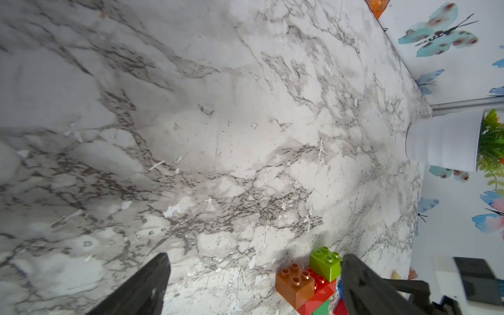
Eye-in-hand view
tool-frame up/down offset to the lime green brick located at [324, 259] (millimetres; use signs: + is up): -125
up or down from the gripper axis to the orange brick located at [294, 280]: down
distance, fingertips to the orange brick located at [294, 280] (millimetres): 136
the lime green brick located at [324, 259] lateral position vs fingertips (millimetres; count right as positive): 92
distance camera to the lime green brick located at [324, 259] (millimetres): 232
